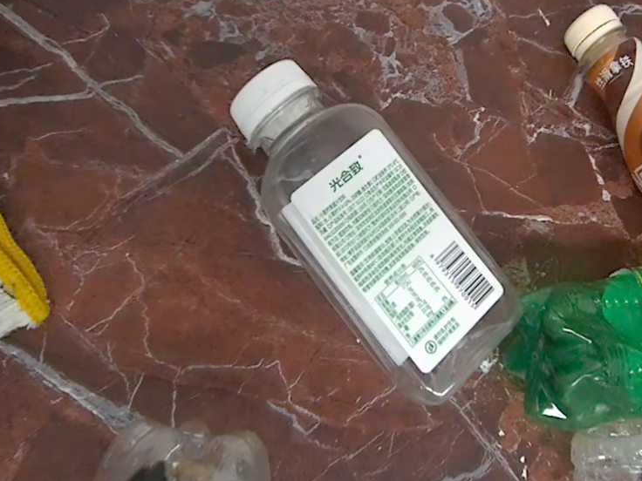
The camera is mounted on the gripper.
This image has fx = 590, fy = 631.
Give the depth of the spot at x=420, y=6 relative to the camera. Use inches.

13.1 in

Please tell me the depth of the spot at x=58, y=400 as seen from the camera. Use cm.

27.2 cm

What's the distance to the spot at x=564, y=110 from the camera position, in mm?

335 mm

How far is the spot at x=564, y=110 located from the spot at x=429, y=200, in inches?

5.2 in

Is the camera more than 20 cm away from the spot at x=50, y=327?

yes

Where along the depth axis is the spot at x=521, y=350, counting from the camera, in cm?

28.4 cm

